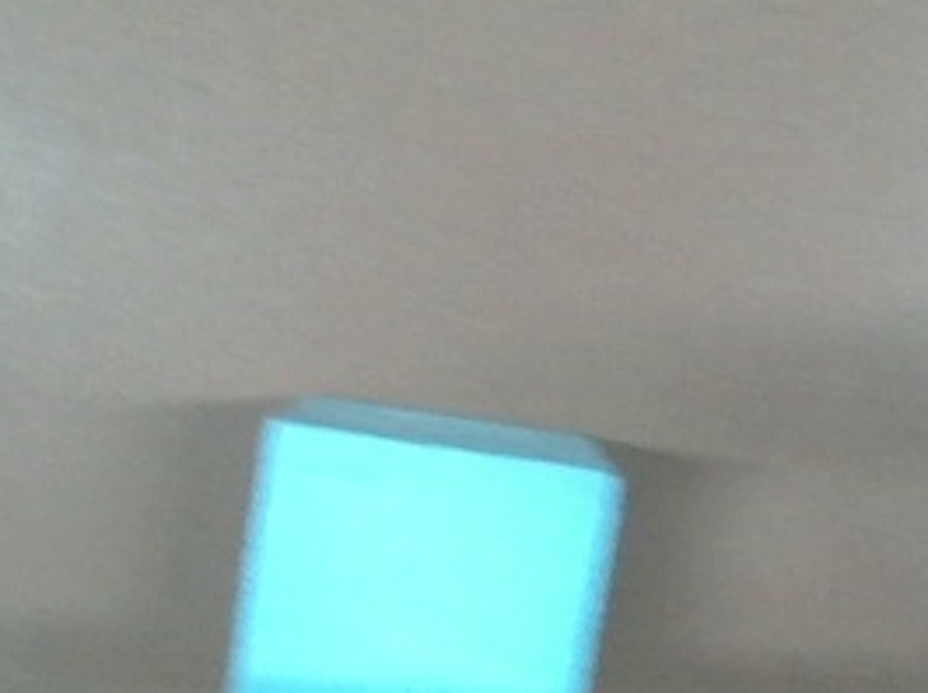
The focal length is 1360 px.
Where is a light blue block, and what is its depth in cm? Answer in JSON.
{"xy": [425, 565], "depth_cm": 23.9}
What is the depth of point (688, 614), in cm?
30.2
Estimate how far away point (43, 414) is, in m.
0.290
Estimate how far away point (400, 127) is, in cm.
28.8
